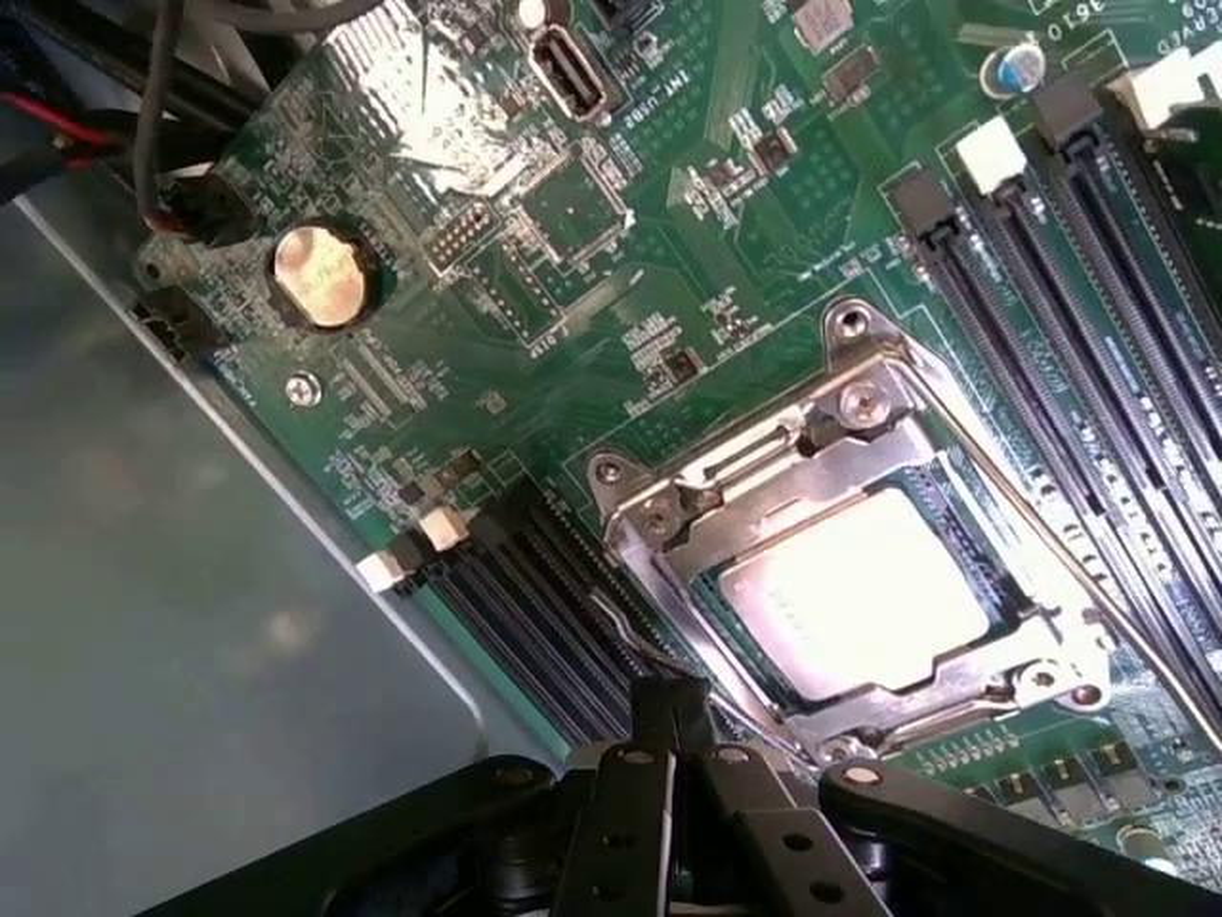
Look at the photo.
breadth of the cpu at 875,598 ... 4.2 centimetres
3D dist the socket at 860,554 to the cpu at 875,598 ... 1.1 centimetres
the socket at 860,554 depth estimate ... 14.7 centimetres
